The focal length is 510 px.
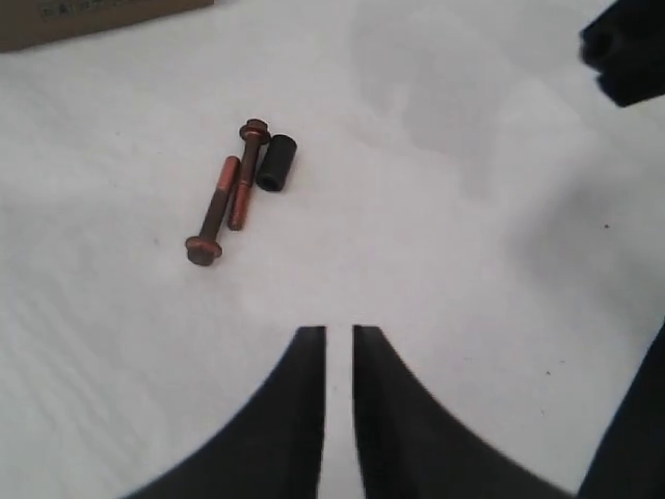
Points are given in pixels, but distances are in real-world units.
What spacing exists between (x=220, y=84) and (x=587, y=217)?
27.9 cm

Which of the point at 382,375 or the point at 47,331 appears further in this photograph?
the point at 47,331

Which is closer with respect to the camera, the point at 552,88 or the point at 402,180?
the point at 402,180

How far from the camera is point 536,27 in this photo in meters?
0.466

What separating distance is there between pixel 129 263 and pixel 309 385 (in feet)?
0.721

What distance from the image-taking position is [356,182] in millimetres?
343

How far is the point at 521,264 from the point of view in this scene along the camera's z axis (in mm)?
346

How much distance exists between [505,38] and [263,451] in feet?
1.487

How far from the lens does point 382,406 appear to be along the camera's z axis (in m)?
0.082

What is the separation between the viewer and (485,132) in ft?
1.288

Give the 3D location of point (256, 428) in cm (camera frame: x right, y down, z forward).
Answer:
(-1.1, 2.9, 7.5)

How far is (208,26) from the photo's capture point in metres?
0.369

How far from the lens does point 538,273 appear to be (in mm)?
346

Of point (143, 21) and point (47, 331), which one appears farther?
point (143, 21)

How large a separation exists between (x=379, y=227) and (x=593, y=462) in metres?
0.183

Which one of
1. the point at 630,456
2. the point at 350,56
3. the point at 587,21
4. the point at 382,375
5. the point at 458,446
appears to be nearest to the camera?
the point at 458,446

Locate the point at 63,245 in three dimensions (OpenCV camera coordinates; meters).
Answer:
(-0.143, 0.010, 0.275)

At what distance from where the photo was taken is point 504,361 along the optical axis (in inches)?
12.25

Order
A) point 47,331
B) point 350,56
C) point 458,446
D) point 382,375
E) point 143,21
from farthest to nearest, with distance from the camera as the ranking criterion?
1. point 350,56
2. point 143,21
3. point 47,331
4. point 382,375
5. point 458,446

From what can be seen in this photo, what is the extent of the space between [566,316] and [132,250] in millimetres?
272

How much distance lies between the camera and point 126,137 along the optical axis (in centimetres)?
31.3

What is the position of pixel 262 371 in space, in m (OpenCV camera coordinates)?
(-0.038, 0.077, 0.273)

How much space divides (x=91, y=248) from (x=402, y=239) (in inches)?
7.20
